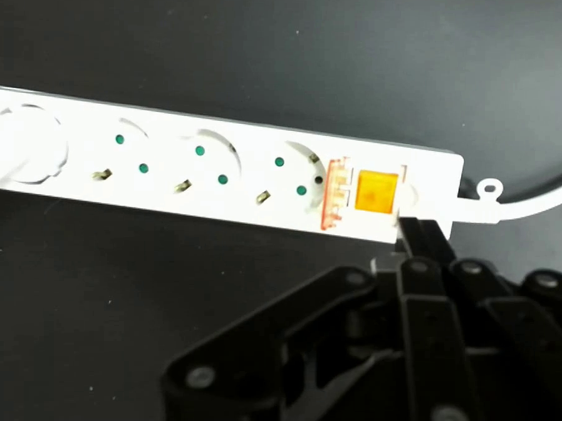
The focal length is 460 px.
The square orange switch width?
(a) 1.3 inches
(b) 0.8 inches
b
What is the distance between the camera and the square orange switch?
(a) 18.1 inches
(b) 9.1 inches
b
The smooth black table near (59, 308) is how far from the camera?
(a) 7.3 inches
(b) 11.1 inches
b
